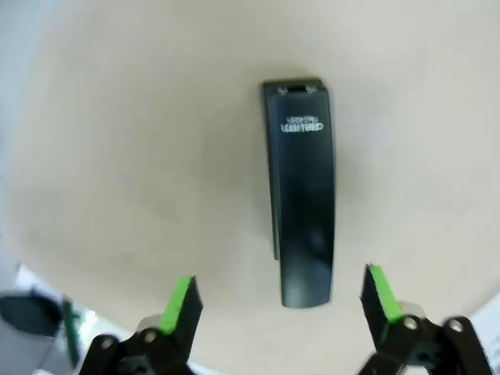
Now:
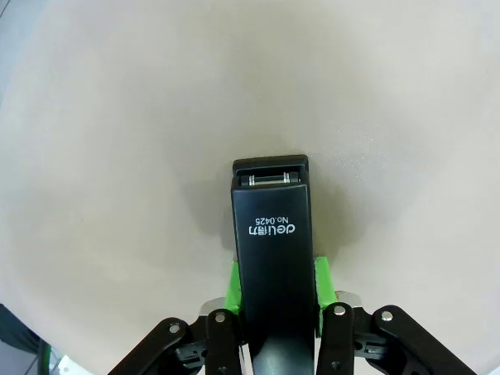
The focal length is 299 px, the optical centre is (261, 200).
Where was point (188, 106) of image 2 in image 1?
[216, 44]
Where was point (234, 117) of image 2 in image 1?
[256, 50]
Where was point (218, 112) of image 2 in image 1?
[242, 47]
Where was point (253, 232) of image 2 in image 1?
[286, 131]
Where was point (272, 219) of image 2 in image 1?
[303, 118]
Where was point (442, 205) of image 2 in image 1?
[434, 114]
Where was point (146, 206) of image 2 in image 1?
[182, 137]
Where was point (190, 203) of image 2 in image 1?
[222, 128]
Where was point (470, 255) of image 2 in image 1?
[466, 161]
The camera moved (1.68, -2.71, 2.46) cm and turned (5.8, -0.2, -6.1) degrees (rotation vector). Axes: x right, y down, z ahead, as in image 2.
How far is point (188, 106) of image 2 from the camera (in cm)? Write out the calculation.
In image 1: (216, 44)
Lens distortion: too large to triangulate
Depth by eye: about 12.3 cm
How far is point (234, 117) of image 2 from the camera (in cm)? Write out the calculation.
In image 1: (256, 50)
Lens distortion: too large to triangulate
Depth by eye: about 12.4 cm
